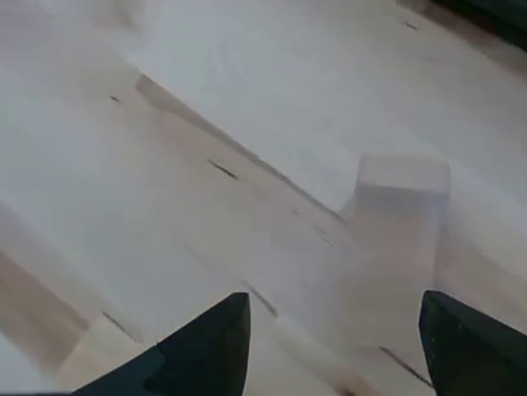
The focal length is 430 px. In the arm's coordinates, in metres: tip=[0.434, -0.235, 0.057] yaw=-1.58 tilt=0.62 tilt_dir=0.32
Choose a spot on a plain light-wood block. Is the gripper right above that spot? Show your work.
Plain light-wood block: pixel (399, 215)
Where the gripper would land: (354, 321)
Offset right in the picture ≈ 0.019 m
Offset up in the picture ≈ 0.041 m
Picture right, in the arm's axes = (cos(yaw), sin(yaw)) = (cos(-1.58), sin(-1.58)) = (-0.009, -1.000)
Picture up, in the arm's axes = (-sin(yaw), cos(yaw)) = (1.000, -0.009)
Move = offset right × picture right + offset up × picture up = 0.019 × (-0.009, -1.000) + 0.041 × (1.000, -0.009) = (0.041, -0.019) m
New position = tip + move = (0.434, -0.235) + (0.041, -0.019) = (0.475, -0.254) m
Length of the move = √(0.041² + (-0.019)²) = 0.045 m
Lined up (within 0.02 m)? 0.045 ≥ 0.02, so no
